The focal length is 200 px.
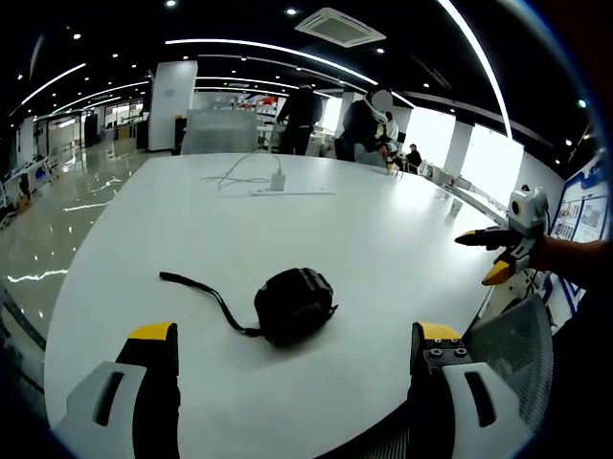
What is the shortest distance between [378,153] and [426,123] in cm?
506.6

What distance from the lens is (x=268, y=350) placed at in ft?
0.687

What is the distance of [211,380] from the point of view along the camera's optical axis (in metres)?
0.159

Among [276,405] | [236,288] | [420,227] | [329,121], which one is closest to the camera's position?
[276,405]

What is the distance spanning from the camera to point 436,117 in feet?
13.682

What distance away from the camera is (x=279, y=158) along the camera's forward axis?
3.528 feet

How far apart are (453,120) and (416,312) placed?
6182 mm

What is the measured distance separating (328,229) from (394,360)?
0.327 metres

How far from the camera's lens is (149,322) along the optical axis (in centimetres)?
19.2

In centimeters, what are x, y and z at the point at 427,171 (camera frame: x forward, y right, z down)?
(439.7, 328.4, -161.3)

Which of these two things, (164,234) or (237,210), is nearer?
(164,234)

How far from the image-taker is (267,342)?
0.218m

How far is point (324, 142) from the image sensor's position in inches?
127.41

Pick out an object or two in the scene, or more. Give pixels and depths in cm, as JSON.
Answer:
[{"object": "tape measure", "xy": [294, 304], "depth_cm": 18.8}]

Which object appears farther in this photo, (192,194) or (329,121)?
(329,121)

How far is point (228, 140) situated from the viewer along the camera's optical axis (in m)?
1.047

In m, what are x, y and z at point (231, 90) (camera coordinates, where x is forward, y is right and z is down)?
(4.848, -2.206, -4.435)

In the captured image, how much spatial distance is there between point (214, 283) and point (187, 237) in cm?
13.8
